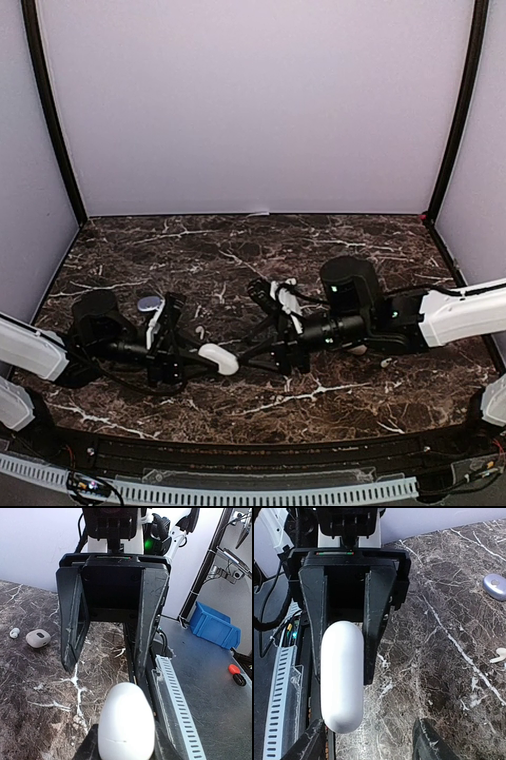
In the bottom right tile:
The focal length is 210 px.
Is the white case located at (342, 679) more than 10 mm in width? yes
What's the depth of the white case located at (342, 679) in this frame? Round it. 4 in
